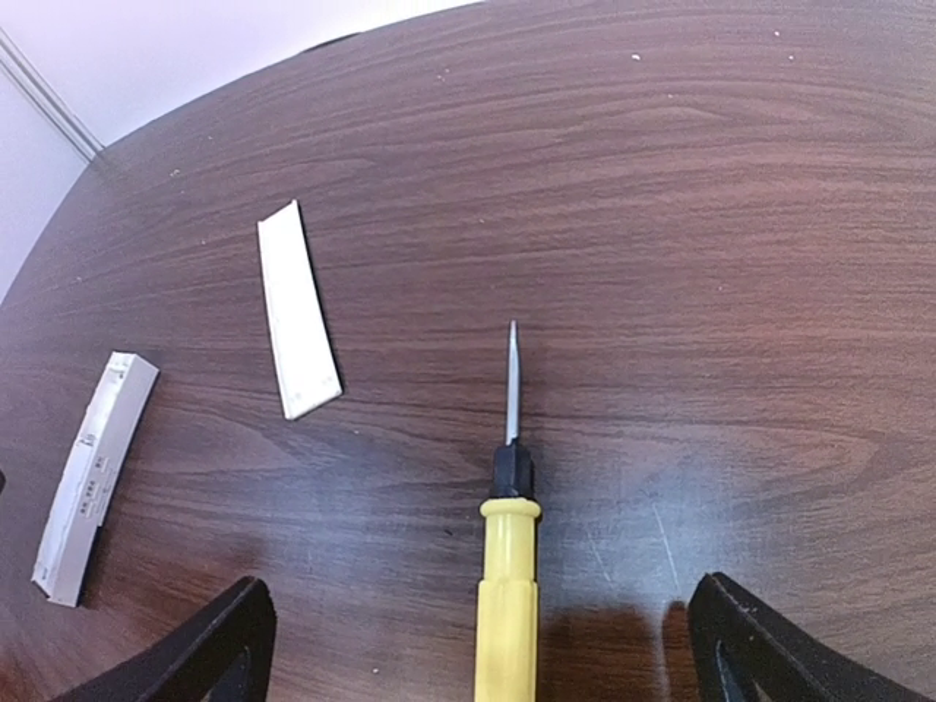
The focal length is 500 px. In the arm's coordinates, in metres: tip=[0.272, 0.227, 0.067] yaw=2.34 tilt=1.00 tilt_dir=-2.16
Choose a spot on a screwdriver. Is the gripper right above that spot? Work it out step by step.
Screwdriver: pixel (508, 593)
Spot straight below the gripper: (535, 614)
Error right in the picture ≈ -0.006 m
Error up in the picture ≈ 0.008 m
Picture right, in the arm's axes = (cos(yaw), sin(yaw)) = (cos(2.34), sin(2.34)) = (-0.696, 0.718)
Picture up, in the arm's axes = (-sin(yaw), cos(yaw)) = (-0.718, -0.696)
Move = error right × picture right + error up × picture up = -0.006 × (-0.696, 0.718) + 0.008 × (-0.718, -0.696) = (-0.002, -0.010) m
Goal = tip + move = (0.272, 0.227) + (-0.002, -0.010) = (0.270, 0.217) m
Distance to move = √((-0.002)² + (-0.010)²) = 0.010 m
Lined up (within 0.02 m)? 0.010 < 0.02, so yes
